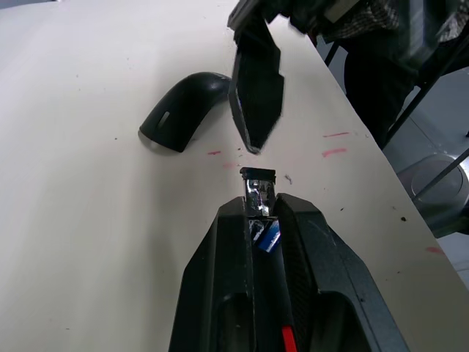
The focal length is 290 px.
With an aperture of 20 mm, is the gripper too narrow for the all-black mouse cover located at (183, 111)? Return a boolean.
True
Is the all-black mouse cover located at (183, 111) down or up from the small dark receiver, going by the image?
up
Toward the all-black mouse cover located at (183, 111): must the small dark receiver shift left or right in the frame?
left
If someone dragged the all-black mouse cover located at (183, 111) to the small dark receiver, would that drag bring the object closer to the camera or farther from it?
closer
